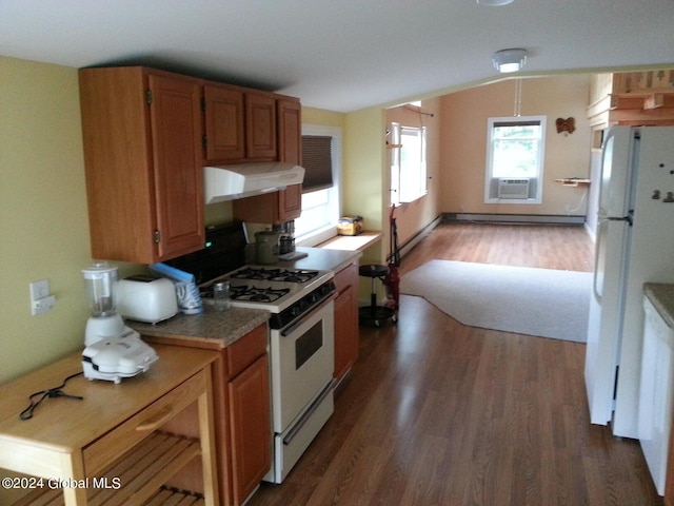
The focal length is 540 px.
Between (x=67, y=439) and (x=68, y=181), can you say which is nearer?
(x=67, y=439)

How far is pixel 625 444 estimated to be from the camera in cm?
299

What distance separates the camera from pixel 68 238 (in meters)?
2.24

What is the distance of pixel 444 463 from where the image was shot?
2.84 meters

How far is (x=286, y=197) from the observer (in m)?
3.48

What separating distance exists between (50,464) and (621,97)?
21.0 ft

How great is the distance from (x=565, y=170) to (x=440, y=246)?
11.1 ft

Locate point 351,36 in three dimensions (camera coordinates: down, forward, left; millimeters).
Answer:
(-1035, 2566, -68)

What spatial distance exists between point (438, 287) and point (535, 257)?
2371mm

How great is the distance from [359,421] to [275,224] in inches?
52.5

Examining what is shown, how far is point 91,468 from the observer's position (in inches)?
61.5

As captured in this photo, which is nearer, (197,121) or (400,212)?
(197,121)

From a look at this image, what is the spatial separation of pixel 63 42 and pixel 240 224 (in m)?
1.68

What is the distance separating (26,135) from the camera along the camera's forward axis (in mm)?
2014

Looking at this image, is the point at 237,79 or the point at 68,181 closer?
the point at 68,181

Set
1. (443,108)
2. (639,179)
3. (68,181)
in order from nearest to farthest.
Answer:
(68,181), (639,179), (443,108)

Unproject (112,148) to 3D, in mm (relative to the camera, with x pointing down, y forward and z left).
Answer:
(-433, 2215, 928)

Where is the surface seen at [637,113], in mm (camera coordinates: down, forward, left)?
(-1630, 6266, -3511)

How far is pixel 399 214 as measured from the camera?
7594 mm

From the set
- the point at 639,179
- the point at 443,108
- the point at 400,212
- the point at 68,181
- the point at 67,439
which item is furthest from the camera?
the point at 443,108

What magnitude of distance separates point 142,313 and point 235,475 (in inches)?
31.7

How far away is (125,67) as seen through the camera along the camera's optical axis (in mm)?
2115

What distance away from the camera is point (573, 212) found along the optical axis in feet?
33.9
